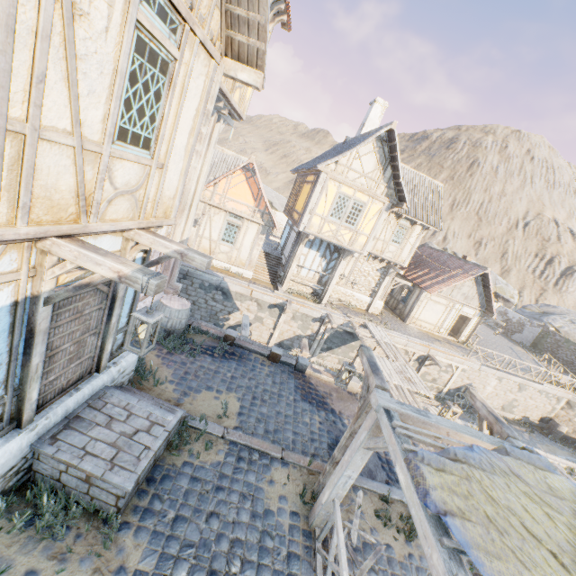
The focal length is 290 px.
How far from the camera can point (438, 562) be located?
8.67 ft

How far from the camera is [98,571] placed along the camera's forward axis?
3848 mm

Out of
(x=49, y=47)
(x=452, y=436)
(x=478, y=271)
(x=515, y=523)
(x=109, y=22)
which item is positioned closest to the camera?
(x=49, y=47)

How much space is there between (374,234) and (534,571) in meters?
14.3

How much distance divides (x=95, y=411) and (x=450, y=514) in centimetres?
548

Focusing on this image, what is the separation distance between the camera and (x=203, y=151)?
8.36 meters

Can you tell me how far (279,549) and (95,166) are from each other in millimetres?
6434

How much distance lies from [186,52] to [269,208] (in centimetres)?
1128

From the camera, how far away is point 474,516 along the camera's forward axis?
3.04 m

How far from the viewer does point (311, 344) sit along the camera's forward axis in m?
17.4

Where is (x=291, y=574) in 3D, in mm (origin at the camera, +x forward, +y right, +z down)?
(4637, 51, 4615)

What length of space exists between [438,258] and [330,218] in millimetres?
13908

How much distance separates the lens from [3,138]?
2350 millimetres

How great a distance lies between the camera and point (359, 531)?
5668 mm

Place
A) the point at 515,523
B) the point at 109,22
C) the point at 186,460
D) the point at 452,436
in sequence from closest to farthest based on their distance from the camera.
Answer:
the point at 109,22
the point at 515,523
the point at 452,436
the point at 186,460

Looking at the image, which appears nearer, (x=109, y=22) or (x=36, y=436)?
(x=109, y=22)

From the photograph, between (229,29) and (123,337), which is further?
(123,337)

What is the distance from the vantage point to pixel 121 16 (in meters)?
2.94

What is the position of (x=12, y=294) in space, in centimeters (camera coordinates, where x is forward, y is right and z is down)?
(326, -312, 8)

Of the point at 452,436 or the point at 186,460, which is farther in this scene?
the point at 186,460

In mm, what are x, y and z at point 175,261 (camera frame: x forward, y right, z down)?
(9523, -3735, -878)

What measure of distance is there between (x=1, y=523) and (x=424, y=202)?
21897mm

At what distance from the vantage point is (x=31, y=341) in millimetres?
3674
